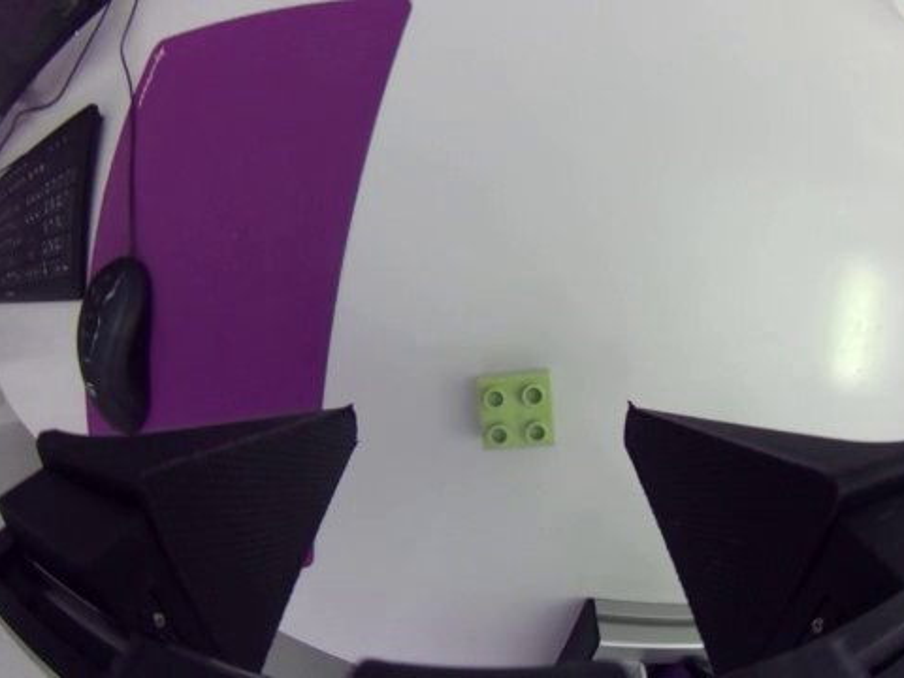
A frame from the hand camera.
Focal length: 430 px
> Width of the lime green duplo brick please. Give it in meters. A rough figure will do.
0.03 m.
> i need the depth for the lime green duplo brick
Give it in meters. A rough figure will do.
0.18 m.
